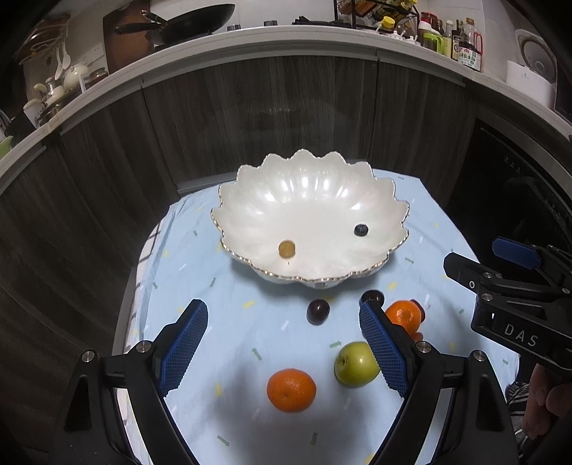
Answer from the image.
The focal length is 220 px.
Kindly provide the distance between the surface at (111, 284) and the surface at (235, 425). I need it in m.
around 0.784 meters
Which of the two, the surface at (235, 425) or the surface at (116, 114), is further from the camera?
the surface at (116, 114)
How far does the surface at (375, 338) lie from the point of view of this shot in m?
around 0.089 meters
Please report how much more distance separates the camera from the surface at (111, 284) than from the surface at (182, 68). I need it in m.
around 0.304 meters
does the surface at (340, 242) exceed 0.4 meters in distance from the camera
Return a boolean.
false
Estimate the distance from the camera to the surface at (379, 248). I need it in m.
around 0.289 meters
